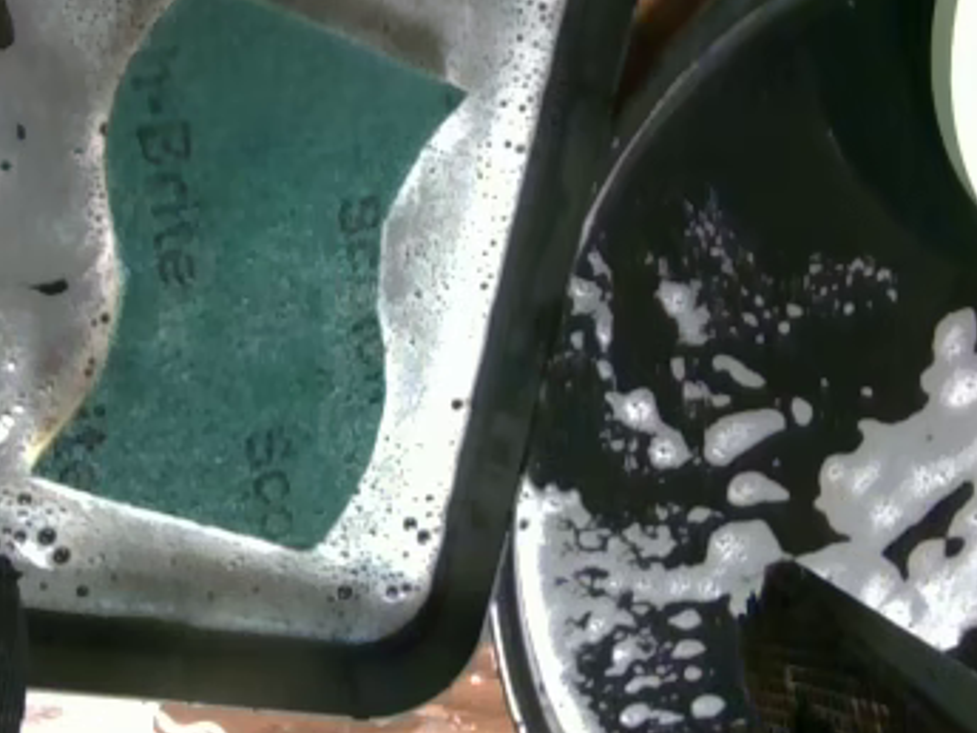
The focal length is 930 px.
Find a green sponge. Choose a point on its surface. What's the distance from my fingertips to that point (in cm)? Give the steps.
Where the fingertips would meet: at (376, 613), depth ≈ 9.5 cm
Green sponge: at (276, 123), depth ≈ 20.2 cm
Forward = object depth − fingertip depth = 20.2 − 9.5 = 10.7 cm
Right of the fingertips ≈ -2.3 cm
Down from the fingertips ≈ -6.9 cm
Distance = √(forward² + right² + down²) = √(10.7² + (-2.3)² + (-6.9)²) = 12.9 cm
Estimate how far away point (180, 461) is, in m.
0.20
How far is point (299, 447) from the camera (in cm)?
21.3
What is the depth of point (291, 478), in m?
0.21
